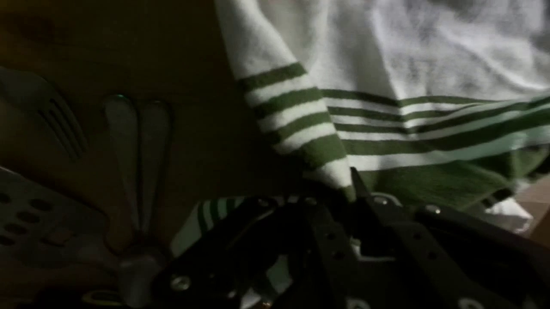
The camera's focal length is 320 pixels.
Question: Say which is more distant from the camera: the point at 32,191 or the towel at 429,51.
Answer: the point at 32,191

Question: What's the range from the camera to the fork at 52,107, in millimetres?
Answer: 210 millimetres

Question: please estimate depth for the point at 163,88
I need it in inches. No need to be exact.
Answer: 8 inches

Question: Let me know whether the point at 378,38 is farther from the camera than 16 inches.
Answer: no

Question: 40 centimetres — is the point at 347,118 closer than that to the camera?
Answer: yes

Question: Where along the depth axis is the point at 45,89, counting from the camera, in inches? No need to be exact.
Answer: 8 inches

